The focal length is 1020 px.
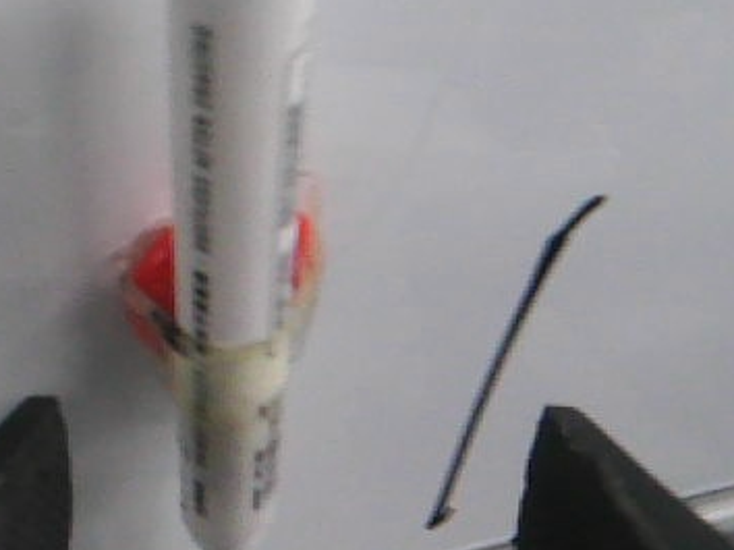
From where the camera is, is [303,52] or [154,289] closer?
[303,52]

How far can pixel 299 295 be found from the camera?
6.13 inches

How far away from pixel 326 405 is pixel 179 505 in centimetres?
3.2

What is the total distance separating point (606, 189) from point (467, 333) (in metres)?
0.036

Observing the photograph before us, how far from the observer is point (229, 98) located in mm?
112

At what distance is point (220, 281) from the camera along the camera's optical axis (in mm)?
131

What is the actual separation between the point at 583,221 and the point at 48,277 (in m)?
0.095

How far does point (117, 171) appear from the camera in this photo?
0.132 m

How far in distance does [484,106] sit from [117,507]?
0.093 meters

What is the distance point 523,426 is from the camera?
22.5cm

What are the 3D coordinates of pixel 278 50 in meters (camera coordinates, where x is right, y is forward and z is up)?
(-0.010, 0.111, 0.025)

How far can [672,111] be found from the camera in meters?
0.176

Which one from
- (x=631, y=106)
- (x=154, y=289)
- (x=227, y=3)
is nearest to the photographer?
(x=227, y=3)

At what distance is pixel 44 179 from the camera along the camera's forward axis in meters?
0.128

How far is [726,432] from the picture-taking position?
0.902 feet

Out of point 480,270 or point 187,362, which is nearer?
point 187,362

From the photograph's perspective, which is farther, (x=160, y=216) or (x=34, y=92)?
(x=160, y=216)

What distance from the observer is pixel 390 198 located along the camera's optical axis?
15.9cm

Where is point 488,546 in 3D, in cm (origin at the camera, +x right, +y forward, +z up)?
(2.9, 25.6, -6.5)

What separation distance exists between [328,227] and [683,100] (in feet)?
0.217

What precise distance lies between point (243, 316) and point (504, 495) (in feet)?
0.412

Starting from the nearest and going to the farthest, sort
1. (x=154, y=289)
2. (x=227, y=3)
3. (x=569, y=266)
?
(x=227, y=3), (x=154, y=289), (x=569, y=266)

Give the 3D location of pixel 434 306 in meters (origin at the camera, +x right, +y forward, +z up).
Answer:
(0.012, 0.183, -0.005)
